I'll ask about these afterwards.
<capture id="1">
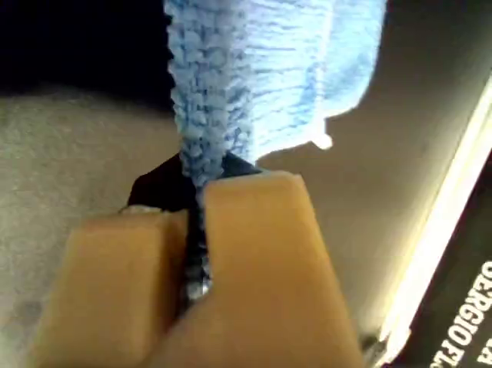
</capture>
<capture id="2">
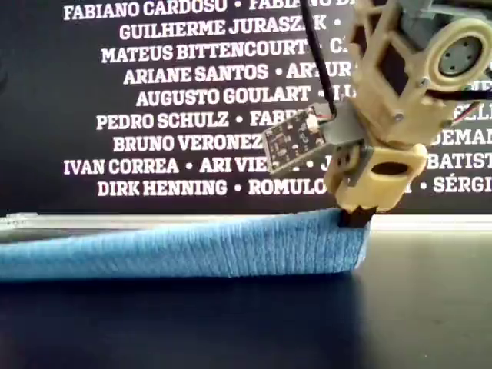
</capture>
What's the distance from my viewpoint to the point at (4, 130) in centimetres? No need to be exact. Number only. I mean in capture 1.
15

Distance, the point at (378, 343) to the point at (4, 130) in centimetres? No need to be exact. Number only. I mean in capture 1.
47

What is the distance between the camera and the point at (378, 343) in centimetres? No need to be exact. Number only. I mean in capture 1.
49

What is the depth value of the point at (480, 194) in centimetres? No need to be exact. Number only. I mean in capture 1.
46

